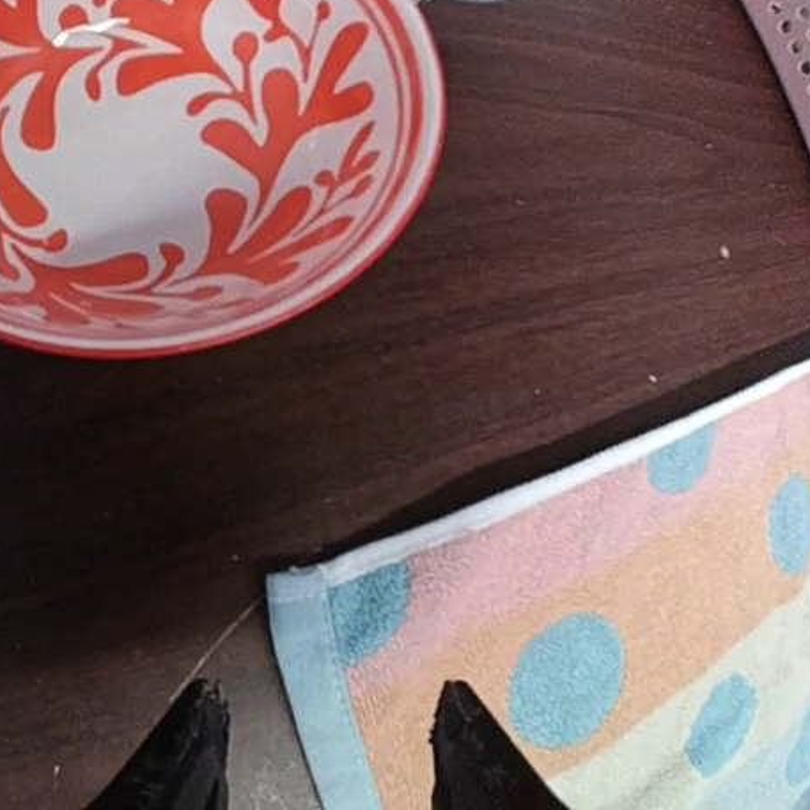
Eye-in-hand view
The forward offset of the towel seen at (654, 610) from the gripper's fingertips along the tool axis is 6.5 centimetres.
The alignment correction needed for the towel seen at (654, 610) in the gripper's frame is 11.0 centimetres to the right and 4.7 centimetres down.
